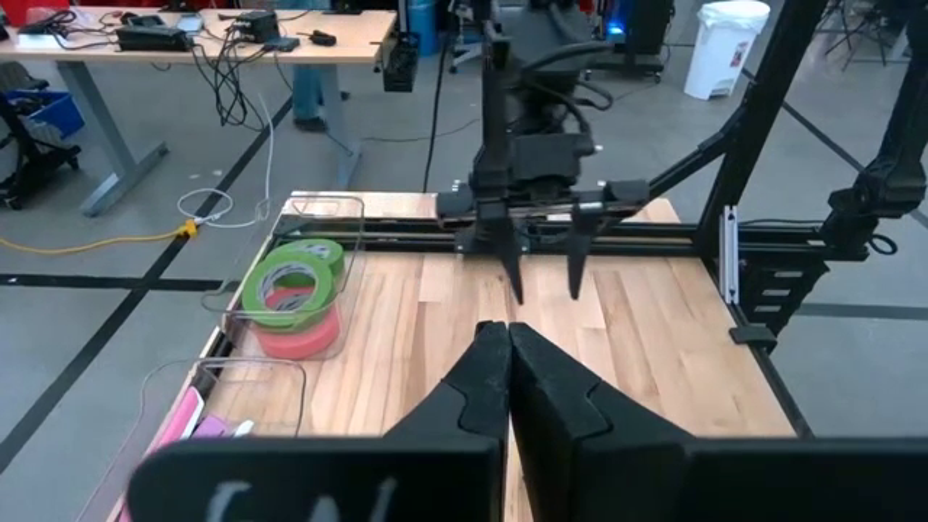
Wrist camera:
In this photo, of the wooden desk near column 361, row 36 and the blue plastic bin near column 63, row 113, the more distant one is the blue plastic bin.
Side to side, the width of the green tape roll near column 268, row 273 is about 5.0 inches.
